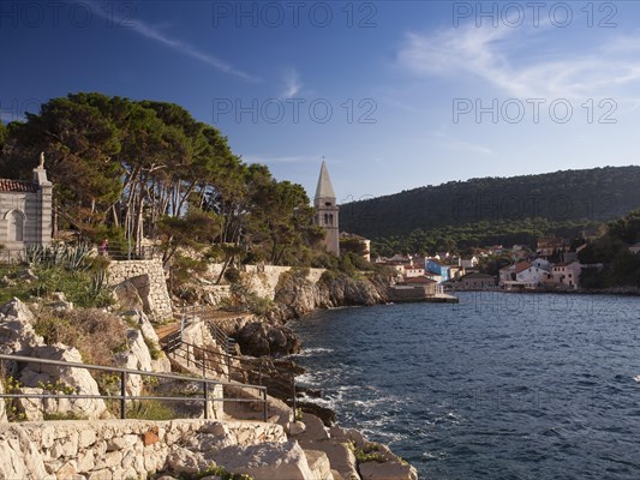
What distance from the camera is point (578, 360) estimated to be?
79.7 ft

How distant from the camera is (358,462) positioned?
1039cm

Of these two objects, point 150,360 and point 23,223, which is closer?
point 150,360

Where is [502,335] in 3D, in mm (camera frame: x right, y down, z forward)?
(12293, 6430, 33724)

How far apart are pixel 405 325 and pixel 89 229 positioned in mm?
24414

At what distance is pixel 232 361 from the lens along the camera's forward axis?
1826 centimetres

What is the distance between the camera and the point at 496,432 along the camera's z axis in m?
14.0

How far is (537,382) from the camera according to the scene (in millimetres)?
19874

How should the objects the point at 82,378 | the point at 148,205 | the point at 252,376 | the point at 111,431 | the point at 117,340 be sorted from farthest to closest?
the point at 148,205 → the point at 252,376 → the point at 117,340 → the point at 82,378 → the point at 111,431

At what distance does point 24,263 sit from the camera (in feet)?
60.9

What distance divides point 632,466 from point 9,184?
23.6 m

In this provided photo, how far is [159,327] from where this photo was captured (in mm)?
19552

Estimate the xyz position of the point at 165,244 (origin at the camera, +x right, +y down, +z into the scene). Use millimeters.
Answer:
(-9561, 262, 31374)

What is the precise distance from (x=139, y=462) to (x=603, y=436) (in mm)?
13179

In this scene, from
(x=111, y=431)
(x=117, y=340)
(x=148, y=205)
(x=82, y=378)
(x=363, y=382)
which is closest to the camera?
(x=111, y=431)

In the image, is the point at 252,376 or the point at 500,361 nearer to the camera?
the point at 252,376

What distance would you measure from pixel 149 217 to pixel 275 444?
118 feet

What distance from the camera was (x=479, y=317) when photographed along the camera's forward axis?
4630 cm

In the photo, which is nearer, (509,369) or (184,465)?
(184,465)

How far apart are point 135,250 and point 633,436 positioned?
23.3 meters

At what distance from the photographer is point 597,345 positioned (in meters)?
28.7

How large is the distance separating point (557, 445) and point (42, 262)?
17597 millimetres

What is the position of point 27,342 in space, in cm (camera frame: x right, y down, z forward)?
(-437, 153, 761)
